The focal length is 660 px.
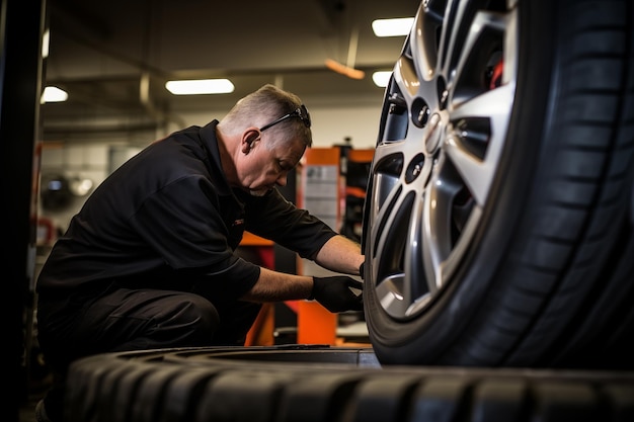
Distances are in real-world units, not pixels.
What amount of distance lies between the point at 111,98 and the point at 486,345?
36.2 ft

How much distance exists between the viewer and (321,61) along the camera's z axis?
9.11 meters

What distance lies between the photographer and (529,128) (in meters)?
0.65

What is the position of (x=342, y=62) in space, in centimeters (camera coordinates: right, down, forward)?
(37, -211, 931)

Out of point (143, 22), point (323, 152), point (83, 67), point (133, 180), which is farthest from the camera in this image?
point (83, 67)

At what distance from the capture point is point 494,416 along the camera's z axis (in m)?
0.50

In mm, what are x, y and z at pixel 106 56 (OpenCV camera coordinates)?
(-3015, -2223, 9445)

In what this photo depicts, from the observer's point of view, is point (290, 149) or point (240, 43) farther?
point (240, 43)

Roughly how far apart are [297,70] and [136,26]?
2.23m

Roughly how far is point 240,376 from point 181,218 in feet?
3.07

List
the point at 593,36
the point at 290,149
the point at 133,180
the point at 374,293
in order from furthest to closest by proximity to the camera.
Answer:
the point at 290,149
the point at 133,180
the point at 374,293
the point at 593,36

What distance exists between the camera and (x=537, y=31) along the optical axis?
673mm

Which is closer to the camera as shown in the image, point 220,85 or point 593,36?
point 593,36

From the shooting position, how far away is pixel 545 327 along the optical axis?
2.13 feet

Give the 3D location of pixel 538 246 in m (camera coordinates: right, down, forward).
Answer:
(0.21, 0.03, 0.62)

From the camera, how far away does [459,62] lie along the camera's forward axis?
2.91 feet

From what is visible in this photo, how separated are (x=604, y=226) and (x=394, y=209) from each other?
0.47m

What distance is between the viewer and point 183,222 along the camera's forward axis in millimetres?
1512

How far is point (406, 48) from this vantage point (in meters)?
1.19

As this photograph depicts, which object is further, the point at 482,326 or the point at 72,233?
the point at 72,233

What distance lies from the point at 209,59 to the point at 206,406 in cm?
909

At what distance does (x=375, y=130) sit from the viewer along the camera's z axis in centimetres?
1073

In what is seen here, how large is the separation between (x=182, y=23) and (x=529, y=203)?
8.34 metres
